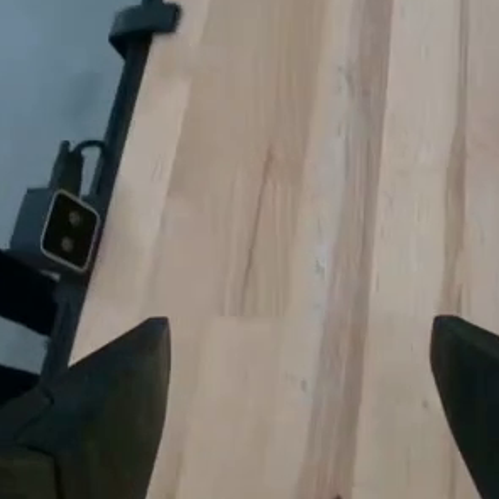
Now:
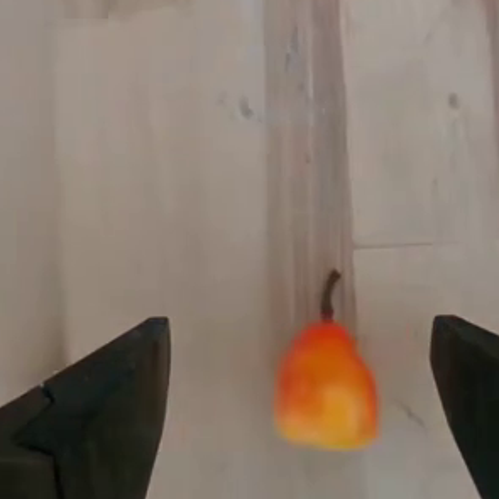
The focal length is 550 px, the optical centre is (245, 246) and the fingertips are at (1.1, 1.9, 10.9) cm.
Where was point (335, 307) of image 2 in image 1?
out of view
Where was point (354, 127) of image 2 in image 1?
[364, 408]
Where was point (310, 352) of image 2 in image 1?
out of view
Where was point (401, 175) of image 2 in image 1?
[389, 444]
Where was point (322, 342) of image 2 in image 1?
out of view
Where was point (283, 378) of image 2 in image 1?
out of view
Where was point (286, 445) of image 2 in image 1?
out of view
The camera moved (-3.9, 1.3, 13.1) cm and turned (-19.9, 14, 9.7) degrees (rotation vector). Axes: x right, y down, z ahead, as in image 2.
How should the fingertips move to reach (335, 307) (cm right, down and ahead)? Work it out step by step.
Same point in image 1: out of view, so can't triangulate
Estimated depth ≈ 16.7 cm
Right of the camera = (x - centre x) * depth / focal length = (335 - 245) * 16.7 / 550 = 2.7 cm
Down from the camera = (y - centre y) * depth / focal length = (307 - 246) * 16.7 / 550 = 1.9 cm
From the fingertips = (right, down, depth) - fingertips = (2.7, 1.9, 16.7) - (1.1, 1.9, 10.9) = (1.6, 0.0, 5.8) cm
Between the fingers? no
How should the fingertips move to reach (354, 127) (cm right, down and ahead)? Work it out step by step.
Same point in image 1: (364, 408)
Lens distortion: small
With the camera's turn undone = (364, 408) rotated by (19.9, -14, -9.7) degrees = (234, 201)
Shift in x = 234 - 354 = -120 px
Pixels from centre = 234 - 245 = -11 px
Depth = (focal length * move right - pixels from centre * move ahead) / shift = (550 * (-3.9) - (-11) * 13.1) / (-120) = (-2145 - (-144.1)) / (-120) = -2000.9 / (-120) = 16.7 cm
Right of the camera = (x - centre x) * depth / focal length = (354 - 245) * 16.7 / 550 = 3.3 cm
Down from the camera = (y - centre y) * depth / focal length = (127 - 246) * 16.7 / 550 = -3.6 cm
From the fingertips = (right, down, depth) - fingertips = (3.3, -3.6, 16.7) - (1.1, 1.9, 10.9) = (2.2, -5.5, 5.8) cm
Between the fingers? no
